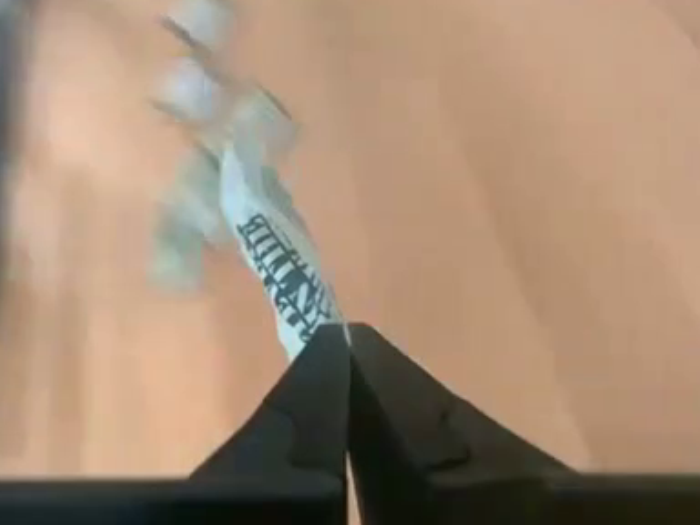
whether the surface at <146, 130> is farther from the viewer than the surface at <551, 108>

yes

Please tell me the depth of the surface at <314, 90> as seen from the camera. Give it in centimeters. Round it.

32 cm

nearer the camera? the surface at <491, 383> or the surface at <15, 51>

the surface at <491, 383>

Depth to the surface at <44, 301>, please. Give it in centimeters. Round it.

36 cm

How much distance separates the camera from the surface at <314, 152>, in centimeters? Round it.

30 cm

